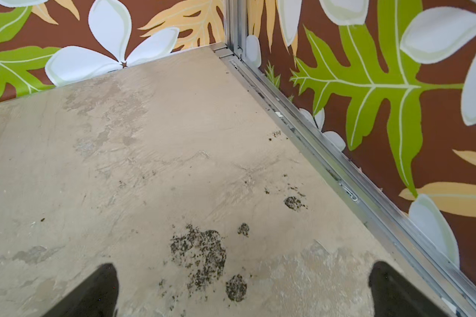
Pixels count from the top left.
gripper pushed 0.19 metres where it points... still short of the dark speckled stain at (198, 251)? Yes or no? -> No
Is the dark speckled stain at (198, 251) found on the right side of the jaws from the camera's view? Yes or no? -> No
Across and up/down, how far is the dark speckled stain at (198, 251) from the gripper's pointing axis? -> Left by 0.038 metres; down by 0.111 metres
